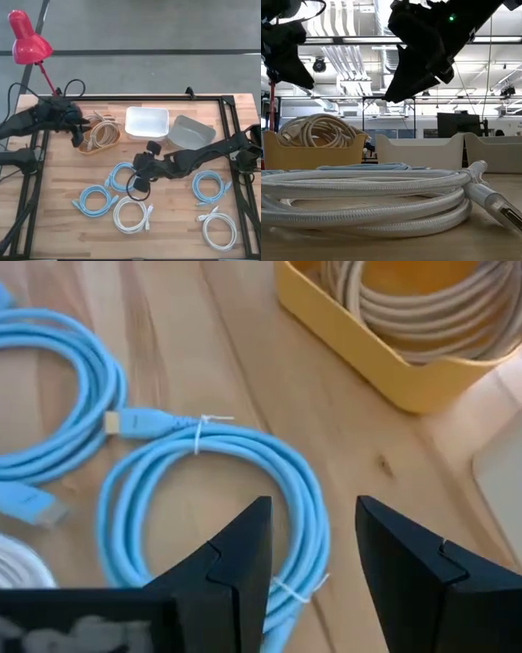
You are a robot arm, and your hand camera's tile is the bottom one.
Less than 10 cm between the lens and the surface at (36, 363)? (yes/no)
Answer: No
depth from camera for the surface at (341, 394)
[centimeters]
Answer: 27.2 cm
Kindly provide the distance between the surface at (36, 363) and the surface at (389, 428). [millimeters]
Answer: 262 mm
